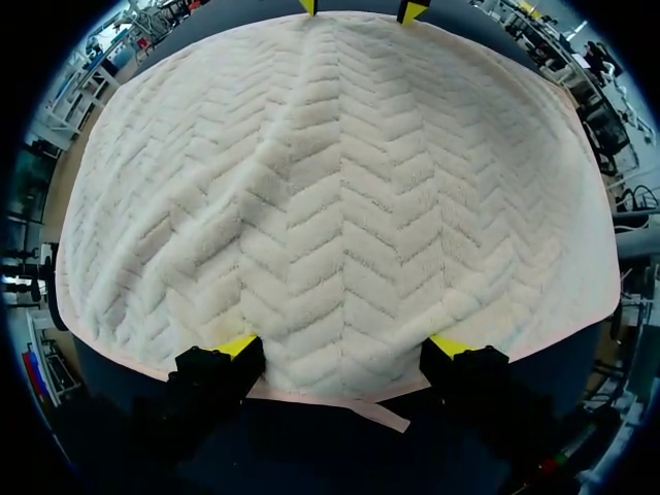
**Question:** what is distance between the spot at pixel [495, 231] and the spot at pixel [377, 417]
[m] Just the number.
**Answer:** 0.123

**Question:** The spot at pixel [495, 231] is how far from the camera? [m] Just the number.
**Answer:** 0.103

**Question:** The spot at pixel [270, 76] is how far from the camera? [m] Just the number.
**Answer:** 0.105

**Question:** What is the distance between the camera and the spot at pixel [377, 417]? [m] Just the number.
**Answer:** 0.092

